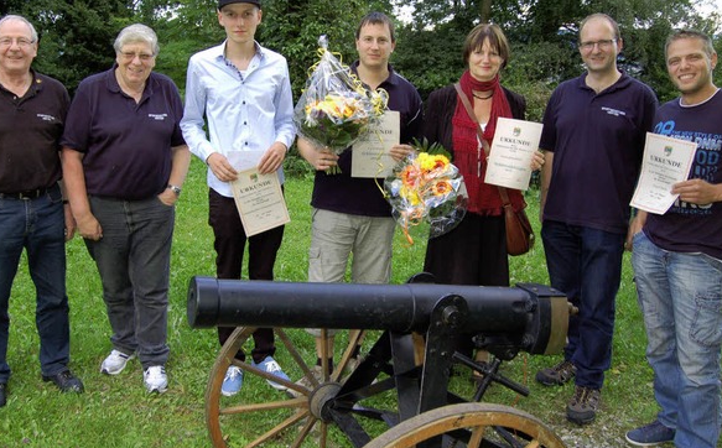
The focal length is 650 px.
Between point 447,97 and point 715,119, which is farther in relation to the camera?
point 447,97

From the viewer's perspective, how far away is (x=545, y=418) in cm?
414

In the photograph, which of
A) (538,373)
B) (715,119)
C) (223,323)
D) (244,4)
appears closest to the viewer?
(223,323)

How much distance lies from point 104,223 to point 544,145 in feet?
9.11

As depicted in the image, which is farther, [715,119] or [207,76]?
[207,76]

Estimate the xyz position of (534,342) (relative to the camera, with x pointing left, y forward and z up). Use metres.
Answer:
(-0.72, 2.69, -0.49)

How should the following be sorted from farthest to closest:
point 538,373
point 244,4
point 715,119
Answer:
1. point 538,373
2. point 244,4
3. point 715,119

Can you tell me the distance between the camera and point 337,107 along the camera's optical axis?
341 centimetres

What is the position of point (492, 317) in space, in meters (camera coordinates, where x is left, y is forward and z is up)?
(-0.54, 2.67, -0.38)

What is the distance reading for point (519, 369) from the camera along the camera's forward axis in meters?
4.80

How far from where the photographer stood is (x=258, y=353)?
4.36 metres

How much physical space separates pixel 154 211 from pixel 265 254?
2.43 feet

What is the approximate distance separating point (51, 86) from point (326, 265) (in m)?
1.95

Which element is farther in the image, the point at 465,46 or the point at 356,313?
the point at 465,46

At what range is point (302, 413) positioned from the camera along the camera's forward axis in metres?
3.46

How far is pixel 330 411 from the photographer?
3228 mm

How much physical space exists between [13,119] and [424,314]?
2638mm

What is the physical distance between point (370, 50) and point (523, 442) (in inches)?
91.1

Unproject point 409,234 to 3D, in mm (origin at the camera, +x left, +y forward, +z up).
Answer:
(-276, 3719, -60)

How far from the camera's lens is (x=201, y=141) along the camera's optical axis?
3.85 metres

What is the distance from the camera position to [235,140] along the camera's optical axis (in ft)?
12.8

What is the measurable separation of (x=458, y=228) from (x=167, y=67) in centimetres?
1400

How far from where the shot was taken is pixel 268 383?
4265mm
